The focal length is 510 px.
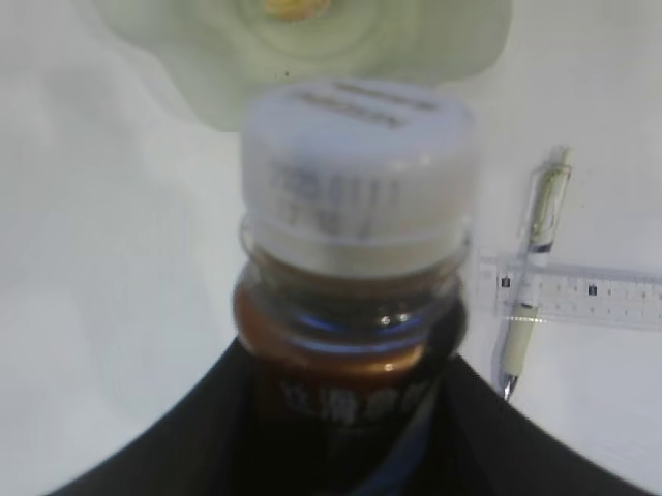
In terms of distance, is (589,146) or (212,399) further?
(589,146)

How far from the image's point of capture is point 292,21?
0.262 meters

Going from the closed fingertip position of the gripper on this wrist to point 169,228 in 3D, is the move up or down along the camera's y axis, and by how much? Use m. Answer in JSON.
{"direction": "up", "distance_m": 0.033}

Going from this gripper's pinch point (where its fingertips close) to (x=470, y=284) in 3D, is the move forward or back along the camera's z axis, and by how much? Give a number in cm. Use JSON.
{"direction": "forward", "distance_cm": 17.5}

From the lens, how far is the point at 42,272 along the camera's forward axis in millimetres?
284

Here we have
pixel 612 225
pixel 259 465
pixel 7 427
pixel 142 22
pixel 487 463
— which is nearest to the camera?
pixel 487 463

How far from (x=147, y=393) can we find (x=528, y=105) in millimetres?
274

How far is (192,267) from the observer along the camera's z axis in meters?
0.288

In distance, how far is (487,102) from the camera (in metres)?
0.304

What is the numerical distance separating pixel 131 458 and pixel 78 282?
0.243 m

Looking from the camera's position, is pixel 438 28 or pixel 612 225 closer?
pixel 438 28

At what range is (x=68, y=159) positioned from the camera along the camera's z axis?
0.947 ft

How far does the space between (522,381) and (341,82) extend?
0.204 metres

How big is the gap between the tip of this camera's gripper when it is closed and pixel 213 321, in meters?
0.181

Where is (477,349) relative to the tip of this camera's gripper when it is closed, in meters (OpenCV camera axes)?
(0.081, 0.036, 0.172)

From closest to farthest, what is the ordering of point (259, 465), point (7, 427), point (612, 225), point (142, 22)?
point (259, 465)
point (142, 22)
point (7, 427)
point (612, 225)

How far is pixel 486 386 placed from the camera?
9.1cm

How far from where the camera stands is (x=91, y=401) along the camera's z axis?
28.0 centimetres

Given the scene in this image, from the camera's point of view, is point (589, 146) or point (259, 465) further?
point (589, 146)

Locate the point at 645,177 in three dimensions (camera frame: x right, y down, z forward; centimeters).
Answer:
(18.7, -3.2, 30.6)

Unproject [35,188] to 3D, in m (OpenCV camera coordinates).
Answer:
(-0.165, -0.024, 0.287)

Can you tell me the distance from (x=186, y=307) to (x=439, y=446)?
0.712 ft

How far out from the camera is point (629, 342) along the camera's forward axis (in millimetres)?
297

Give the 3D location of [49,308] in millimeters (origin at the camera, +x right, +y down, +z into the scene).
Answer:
(-156, 42, 283)

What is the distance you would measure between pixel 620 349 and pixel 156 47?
301 mm

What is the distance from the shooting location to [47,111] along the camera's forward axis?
0.951ft

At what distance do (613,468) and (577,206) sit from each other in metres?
0.151
